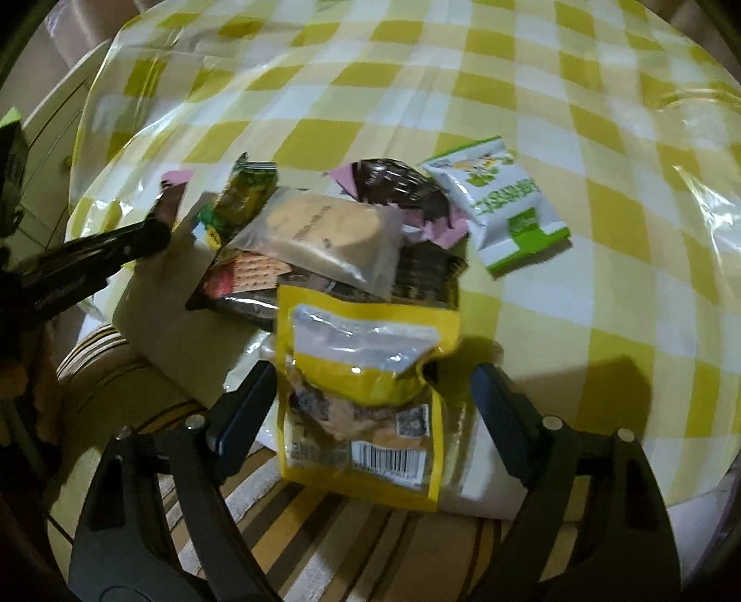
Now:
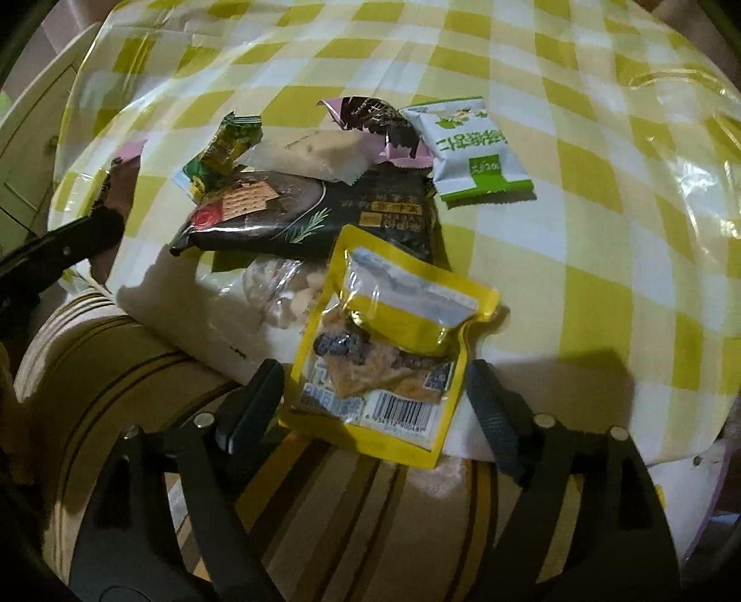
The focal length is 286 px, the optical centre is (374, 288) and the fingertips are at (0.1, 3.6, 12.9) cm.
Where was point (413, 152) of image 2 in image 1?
[449, 220]
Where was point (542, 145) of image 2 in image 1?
[571, 188]
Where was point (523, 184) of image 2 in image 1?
[561, 234]
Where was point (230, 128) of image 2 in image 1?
[244, 175]
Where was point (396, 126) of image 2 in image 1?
[423, 195]
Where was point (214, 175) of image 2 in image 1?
[229, 226]
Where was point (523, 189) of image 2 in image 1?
[561, 239]
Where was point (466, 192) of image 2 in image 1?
[510, 258]
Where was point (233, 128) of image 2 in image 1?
[247, 175]
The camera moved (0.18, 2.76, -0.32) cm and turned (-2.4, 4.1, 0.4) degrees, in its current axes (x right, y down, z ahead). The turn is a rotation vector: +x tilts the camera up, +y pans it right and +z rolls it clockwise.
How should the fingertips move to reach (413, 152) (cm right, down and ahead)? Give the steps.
Match in image 1: (449, 220)
Lens distortion: too large to triangulate
Depth by eye ≈ 13.8 cm
Right of the camera ≈ 2.1 cm
Down from the camera ≈ -7.2 cm
From the fingertips = (right, down, depth) − fingertips = (2.1, -7.2, 13.8) − (0.1, 3.6, 12.9) = (2.0, -10.8, 0.9) cm
Between the fingers? no
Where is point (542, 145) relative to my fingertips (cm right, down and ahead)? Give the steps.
Match in image 1: (571, 188)
Lens distortion: too large to triangulate
Depth by eye ≈ 15.7 cm
Right of the camera ≈ 11.8 cm
Down from the camera ≈ -10.1 cm
From the fingertips = (right, down, depth) − fingertips = (11.8, -10.1, 15.7) − (0.1, 3.6, 12.9) = (11.7, -13.7, 2.8) cm
Between the fingers? no
